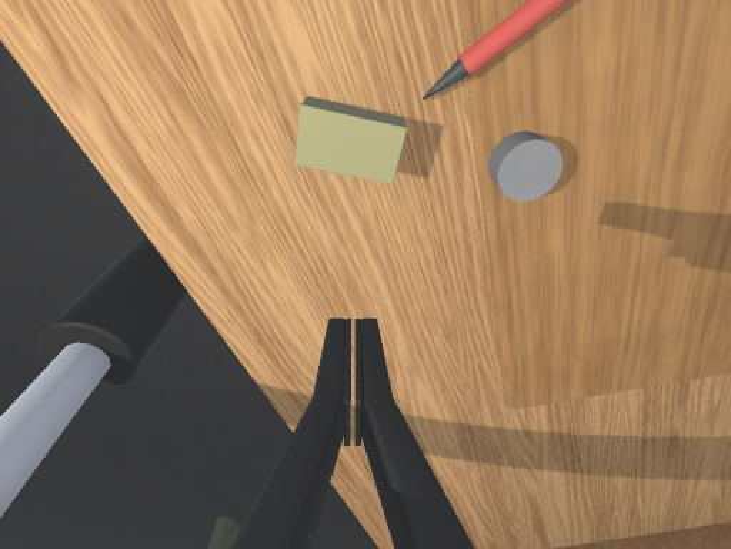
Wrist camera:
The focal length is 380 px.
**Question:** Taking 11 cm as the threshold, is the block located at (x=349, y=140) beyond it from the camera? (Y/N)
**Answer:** Y

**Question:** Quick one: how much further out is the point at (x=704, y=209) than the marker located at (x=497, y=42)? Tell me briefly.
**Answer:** Close to 7.6 cm.

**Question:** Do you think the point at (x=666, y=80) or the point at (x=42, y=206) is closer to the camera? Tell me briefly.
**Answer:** The point at (x=666, y=80) sits closer.

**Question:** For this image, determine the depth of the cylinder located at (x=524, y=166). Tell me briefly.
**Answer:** 26.8 cm from the camera.

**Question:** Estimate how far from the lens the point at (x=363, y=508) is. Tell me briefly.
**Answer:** The point at (x=363, y=508) sits about 57.2 cm away.

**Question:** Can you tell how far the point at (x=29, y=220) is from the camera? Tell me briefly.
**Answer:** Approximately 125.4 cm.

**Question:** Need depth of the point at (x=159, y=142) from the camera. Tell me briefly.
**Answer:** That's 28.4 cm.

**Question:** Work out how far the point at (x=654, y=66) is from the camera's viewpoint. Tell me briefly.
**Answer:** Maybe 25.6 cm.

